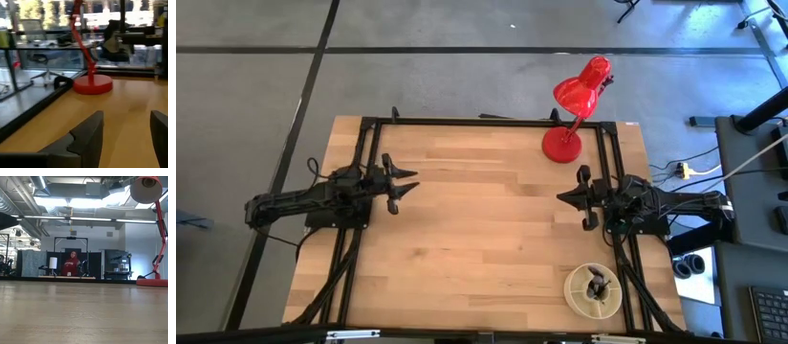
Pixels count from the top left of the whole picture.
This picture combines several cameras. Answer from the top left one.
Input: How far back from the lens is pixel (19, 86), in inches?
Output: ~127.7 in
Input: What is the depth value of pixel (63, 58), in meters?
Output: ~3.612 m
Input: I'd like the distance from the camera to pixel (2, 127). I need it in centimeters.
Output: ~45.7 cm
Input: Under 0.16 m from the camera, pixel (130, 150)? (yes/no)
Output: no
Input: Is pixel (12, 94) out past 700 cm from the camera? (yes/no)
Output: no
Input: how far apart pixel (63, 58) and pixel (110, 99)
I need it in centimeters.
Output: ~313.5 cm
